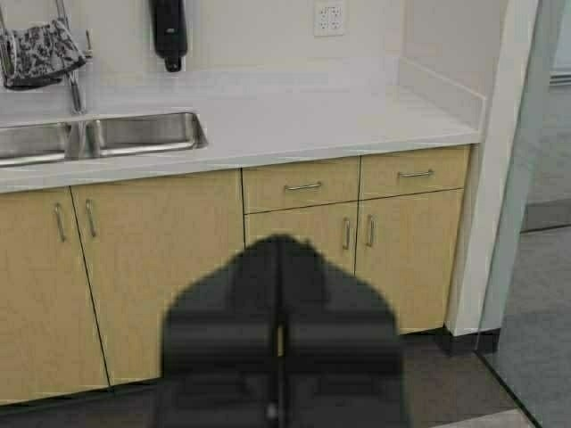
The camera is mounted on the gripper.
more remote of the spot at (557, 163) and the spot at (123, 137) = spot at (557, 163)
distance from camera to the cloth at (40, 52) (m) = 1.65
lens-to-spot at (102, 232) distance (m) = 1.53
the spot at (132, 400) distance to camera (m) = 1.78
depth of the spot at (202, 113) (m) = 1.81
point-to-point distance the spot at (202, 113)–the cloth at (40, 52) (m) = 0.48
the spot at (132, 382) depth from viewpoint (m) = 1.80
